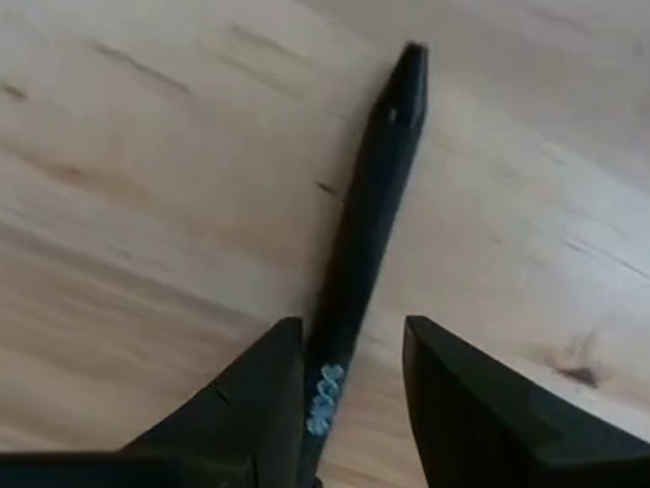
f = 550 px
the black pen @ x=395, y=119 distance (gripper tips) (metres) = 0.043
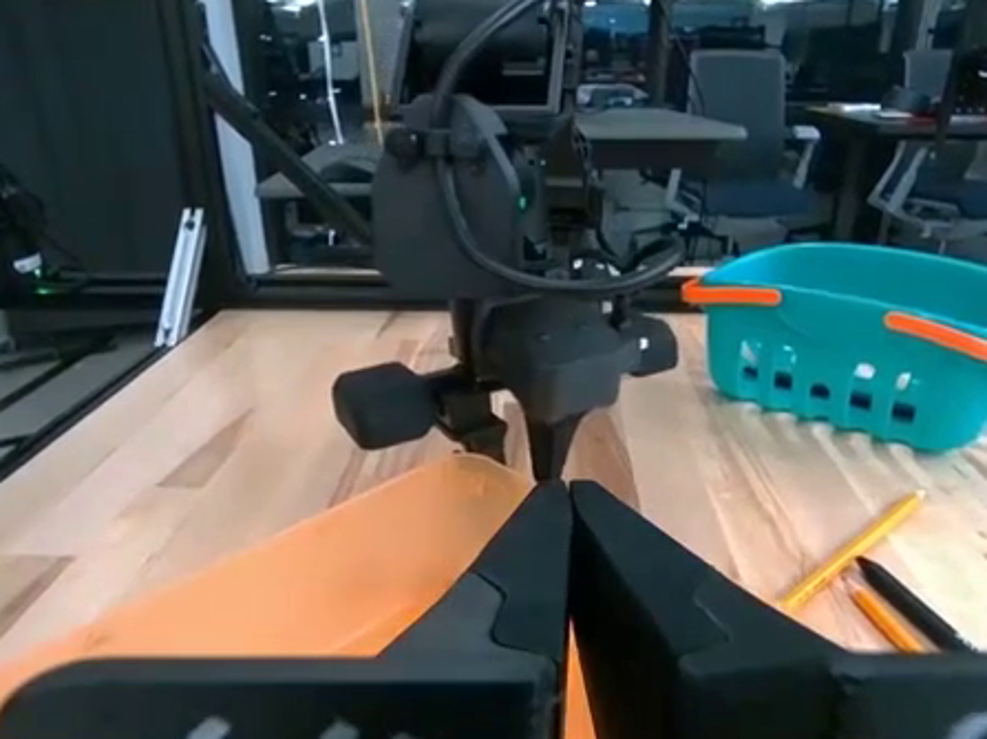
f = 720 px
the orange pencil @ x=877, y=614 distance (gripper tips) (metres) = 0.293
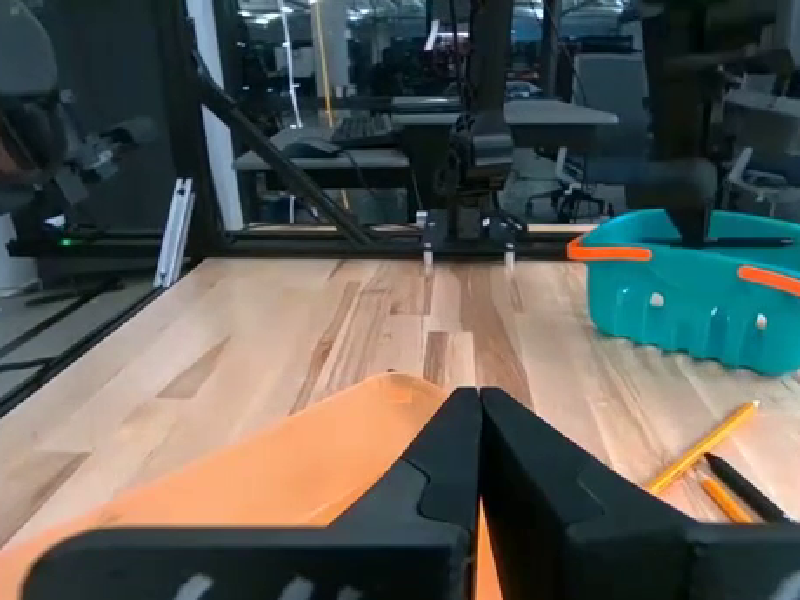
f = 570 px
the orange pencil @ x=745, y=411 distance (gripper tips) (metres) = 0.381
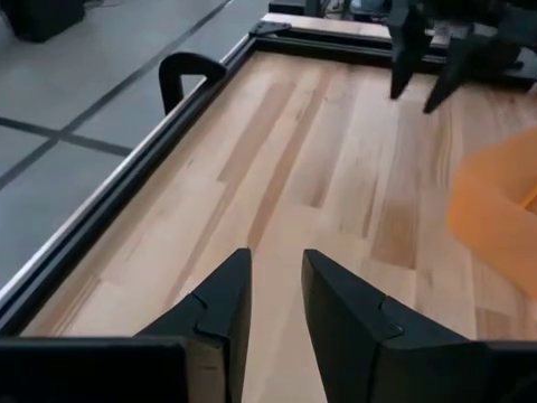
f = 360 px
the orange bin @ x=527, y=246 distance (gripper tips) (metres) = 0.256
